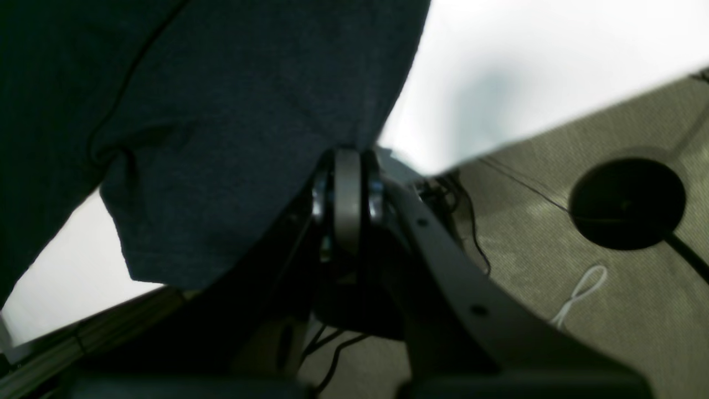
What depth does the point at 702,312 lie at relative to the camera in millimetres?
698

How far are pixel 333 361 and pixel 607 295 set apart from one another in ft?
3.050

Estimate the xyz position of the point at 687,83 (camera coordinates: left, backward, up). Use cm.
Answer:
(-66.4, -59.3, 23.2)

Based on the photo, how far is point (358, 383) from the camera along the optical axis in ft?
3.879

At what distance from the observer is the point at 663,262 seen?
69.8cm

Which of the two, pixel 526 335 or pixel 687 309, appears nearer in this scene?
pixel 526 335

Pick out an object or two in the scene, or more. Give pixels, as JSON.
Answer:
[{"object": "T-shirt", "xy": [222, 138]}]

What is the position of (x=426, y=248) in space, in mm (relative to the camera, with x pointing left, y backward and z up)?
(-17, -72, -11)

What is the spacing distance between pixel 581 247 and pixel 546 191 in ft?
0.548

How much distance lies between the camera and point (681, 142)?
62.2 cm

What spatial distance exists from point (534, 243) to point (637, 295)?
264mm

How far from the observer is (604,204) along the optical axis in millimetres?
690

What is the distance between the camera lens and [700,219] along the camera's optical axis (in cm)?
64.7

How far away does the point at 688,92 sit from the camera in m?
0.597

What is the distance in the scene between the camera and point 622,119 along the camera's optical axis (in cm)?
64.7

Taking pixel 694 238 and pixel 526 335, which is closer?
pixel 526 335

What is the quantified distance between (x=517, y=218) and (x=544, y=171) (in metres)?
0.134

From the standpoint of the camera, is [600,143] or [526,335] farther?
[600,143]
